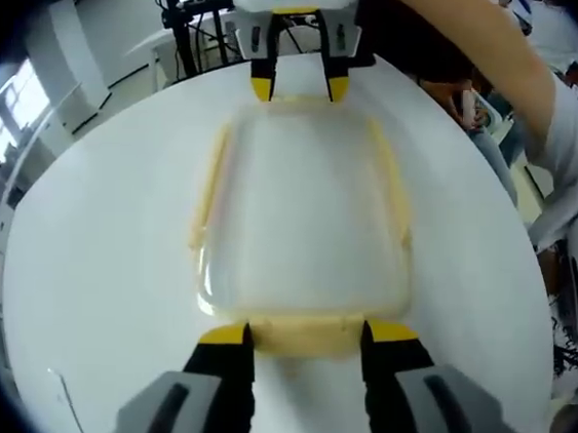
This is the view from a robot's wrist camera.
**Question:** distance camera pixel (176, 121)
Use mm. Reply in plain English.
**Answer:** Relative to the camera, pixel (176, 121) sits at a depth of 229 mm.

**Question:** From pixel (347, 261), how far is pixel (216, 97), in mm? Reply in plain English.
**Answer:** Straight-line distance, pixel (347, 261) to pixel (216, 97): 254 mm.

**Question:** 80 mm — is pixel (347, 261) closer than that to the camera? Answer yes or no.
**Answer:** No

